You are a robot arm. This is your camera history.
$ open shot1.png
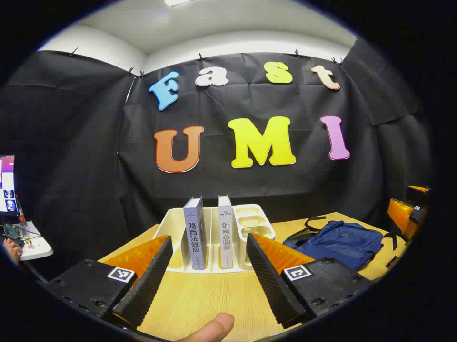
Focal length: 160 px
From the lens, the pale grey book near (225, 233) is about 362 millimeters away.
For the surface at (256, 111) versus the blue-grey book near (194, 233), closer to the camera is the blue-grey book near (194, 233).
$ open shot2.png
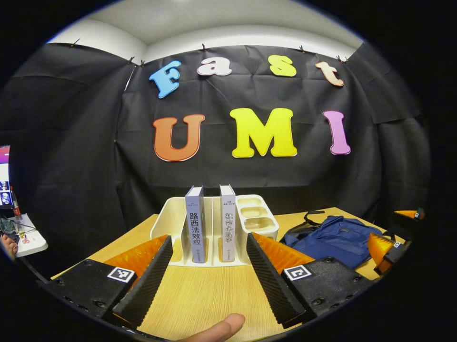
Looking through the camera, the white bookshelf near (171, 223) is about 495 millimeters away.
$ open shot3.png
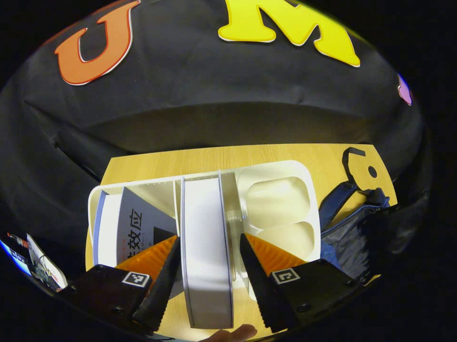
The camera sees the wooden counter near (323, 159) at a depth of 423 millimeters.
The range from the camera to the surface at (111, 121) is 309 millimeters.
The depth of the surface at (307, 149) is 442 millimeters.
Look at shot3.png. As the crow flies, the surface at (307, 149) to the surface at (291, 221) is 360 millimeters.
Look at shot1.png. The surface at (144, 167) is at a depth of 761 millimeters.
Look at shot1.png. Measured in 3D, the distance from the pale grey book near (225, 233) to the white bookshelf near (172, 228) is 254 millimeters.
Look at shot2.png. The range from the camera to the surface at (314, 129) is 707 millimeters.
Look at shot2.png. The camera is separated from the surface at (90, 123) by 517 millimeters.
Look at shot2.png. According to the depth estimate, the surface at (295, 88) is 703 millimeters from the camera.
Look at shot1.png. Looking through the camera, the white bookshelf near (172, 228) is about 501 millimeters away.
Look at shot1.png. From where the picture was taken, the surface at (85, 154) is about 525 millimeters away.
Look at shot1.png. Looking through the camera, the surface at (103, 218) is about 590 millimeters away.
